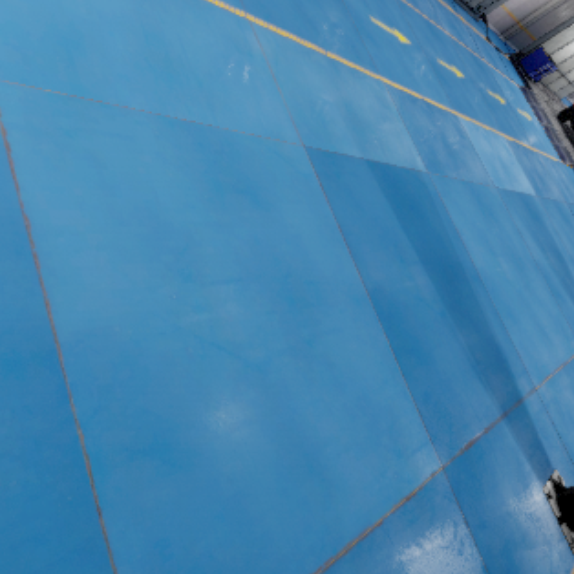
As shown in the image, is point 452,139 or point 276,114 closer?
point 276,114

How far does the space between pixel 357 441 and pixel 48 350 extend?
3.05 metres

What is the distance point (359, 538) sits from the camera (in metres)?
5.06

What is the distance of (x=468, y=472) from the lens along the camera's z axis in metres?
6.91

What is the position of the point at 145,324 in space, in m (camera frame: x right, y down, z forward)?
(-1.02, 0.24, 4.21)

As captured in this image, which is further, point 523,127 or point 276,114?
point 523,127

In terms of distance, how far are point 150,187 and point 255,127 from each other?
211 cm

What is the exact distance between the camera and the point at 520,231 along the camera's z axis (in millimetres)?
13556

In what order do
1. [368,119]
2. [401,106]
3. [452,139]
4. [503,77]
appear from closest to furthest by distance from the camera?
[368,119] < [401,106] < [452,139] < [503,77]

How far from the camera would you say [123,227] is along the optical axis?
4.40m

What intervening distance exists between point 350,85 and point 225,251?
539cm

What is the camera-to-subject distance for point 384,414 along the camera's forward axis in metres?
6.10

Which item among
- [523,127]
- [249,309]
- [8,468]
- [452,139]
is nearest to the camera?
[8,468]

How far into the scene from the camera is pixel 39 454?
331 cm

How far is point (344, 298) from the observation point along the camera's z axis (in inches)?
253

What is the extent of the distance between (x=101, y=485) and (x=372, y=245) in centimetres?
480

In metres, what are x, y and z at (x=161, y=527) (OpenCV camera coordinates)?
(-0.76, 1.42, 3.72)

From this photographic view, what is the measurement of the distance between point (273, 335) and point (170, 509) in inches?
71.9

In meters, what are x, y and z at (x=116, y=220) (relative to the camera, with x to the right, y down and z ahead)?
(-1.30, -0.53, 4.37)

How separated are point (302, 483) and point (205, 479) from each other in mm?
992

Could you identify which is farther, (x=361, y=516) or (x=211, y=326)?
(x=361, y=516)

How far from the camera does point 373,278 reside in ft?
23.4

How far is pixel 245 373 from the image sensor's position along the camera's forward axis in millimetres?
4799
